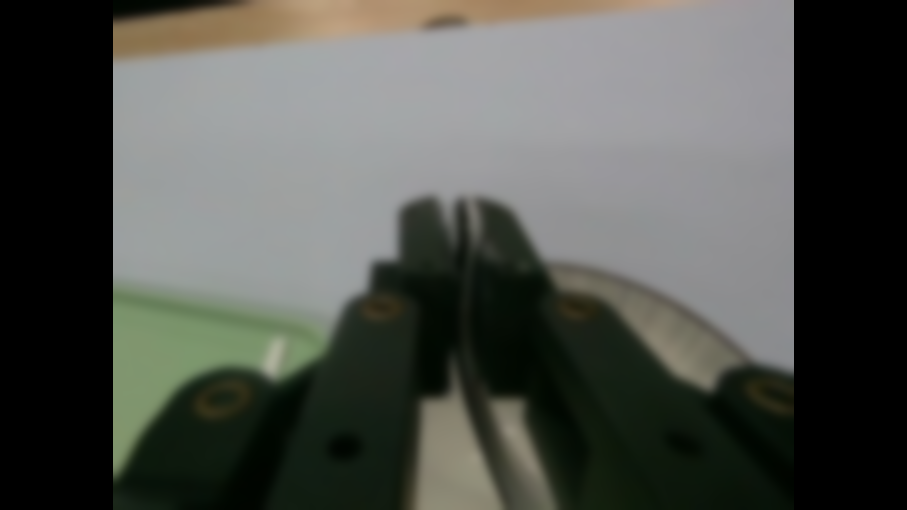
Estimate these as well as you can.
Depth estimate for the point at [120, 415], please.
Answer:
23.5 centimetres.
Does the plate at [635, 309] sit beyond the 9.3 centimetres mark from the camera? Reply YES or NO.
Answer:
YES.
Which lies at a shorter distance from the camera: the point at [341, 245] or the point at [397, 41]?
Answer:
The point at [341, 245].
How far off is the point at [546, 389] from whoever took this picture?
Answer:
7.7 centimetres.
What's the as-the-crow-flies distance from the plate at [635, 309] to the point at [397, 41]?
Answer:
26.0 centimetres.
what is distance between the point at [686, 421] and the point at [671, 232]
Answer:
17.7 centimetres.
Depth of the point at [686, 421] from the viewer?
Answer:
5.4 centimetres.
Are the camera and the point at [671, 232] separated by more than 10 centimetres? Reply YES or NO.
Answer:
YES.
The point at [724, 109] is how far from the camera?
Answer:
23.6 centimetres.
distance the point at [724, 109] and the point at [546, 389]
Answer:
22.0 centimetres.
